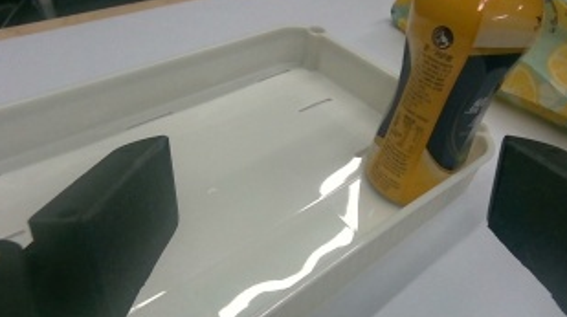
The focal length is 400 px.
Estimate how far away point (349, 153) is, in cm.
29.2
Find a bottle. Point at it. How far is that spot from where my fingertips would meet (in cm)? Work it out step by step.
Where the fingertips would meet: at (325, 153), depth ≈ 10.8 cm
Bottle: at (478, 8), depth ≈ 17.4 cm
Forward = object depth - fingertip depth = 17.4 - 10.8 = 6.6 cm
Right of the fingertips ≈ 7.0 cm
Down from the fingertips ≈ -6.7 cm
Straight-line distance = sqrt(forward^2 + right^2 + down^2) = sqrt(6.6^2 + 7.0^2 + (-6.7)^2) = 11.7 cm
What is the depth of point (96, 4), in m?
1.866
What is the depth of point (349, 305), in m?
0.208
